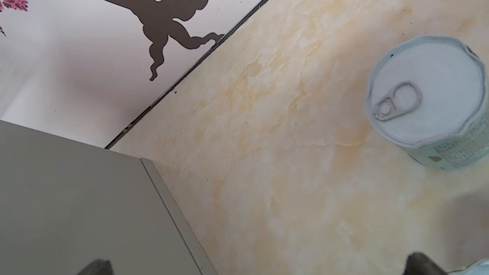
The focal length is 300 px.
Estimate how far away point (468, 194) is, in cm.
21.0
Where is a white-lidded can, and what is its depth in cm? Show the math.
Location: (434, 107)
Opposite edges: (404, 43), (461, 167)
Size in the image = √((461 - 404)² + (167 - 43)²) = 136 px
Real size ≈ 9.0 cm
Depth = focal length × real size / size in the image = 300 × 9.0 / 136 = 19.9 cm
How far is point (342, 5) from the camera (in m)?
0.358
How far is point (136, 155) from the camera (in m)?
0.620
